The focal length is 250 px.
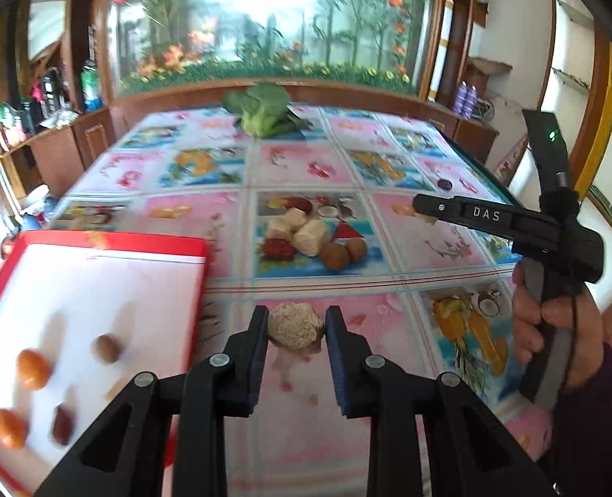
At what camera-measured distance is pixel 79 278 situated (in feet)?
0.53

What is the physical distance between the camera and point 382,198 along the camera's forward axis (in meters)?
0.30

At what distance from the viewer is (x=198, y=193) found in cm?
27.4

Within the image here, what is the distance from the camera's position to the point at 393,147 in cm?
44.3

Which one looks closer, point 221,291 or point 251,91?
point 221,291

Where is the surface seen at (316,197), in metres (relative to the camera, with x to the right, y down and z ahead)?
(0.013, -0.059, 0.287)

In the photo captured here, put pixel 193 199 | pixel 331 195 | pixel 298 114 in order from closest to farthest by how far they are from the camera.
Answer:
pixel 193 199 → pixel 331 195 → pixel 298 114

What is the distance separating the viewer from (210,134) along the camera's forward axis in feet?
1.34

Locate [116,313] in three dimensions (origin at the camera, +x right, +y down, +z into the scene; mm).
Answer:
(-147, 50, 151)

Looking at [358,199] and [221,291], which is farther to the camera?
[358,199]

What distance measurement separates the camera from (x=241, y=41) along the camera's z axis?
883 millimetres

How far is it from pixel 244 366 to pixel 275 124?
0.41 metres

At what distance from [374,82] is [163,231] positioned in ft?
4.42

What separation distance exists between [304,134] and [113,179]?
0.34 metres

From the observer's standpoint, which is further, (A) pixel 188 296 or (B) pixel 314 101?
(B) pixel 314 101

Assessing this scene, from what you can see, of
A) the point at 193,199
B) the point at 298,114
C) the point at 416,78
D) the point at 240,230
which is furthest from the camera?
the point at 416,78

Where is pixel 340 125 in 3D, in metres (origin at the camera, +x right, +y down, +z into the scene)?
(0.074, -0.256, 0.479)

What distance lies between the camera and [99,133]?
2.915 ft

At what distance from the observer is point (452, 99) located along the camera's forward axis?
1153 mm

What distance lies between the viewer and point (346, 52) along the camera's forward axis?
1012mm

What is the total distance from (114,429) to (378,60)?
60.73 inches

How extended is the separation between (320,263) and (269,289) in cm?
5.1

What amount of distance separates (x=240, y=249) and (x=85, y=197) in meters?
0.26
